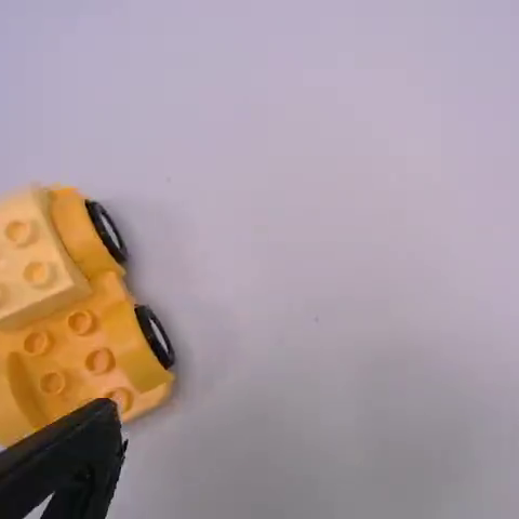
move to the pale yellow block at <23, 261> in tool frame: Left by 10.2cm, up by 1.2cm, forward by 5.8cm.
